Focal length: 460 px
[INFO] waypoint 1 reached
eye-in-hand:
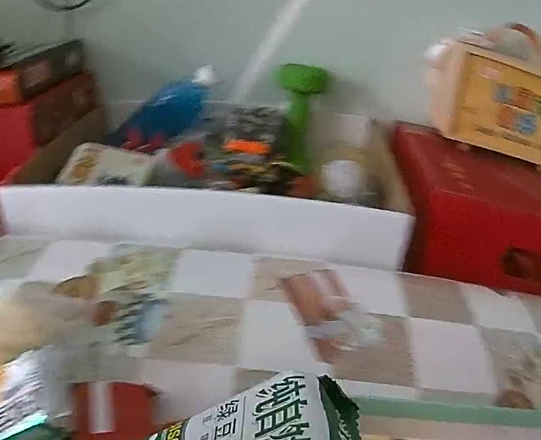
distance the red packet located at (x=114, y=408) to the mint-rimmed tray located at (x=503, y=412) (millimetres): 229
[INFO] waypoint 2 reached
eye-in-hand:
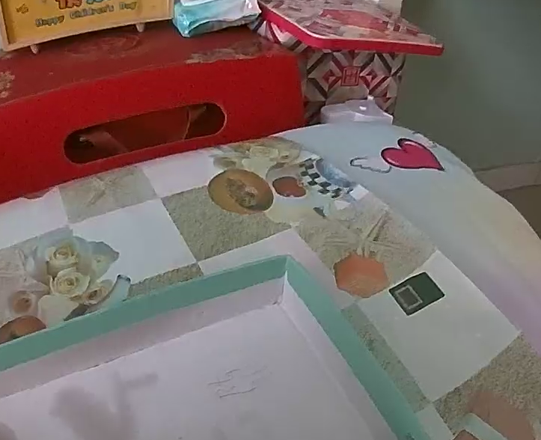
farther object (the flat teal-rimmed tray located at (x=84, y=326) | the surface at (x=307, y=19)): surface at (x=307, y=19)
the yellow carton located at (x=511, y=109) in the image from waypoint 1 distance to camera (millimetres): 550
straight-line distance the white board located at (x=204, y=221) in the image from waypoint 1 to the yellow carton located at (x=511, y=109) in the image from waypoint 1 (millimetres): 436
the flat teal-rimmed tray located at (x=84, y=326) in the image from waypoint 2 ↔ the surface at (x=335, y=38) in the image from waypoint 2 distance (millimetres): 390
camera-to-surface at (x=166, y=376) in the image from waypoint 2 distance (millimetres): 195
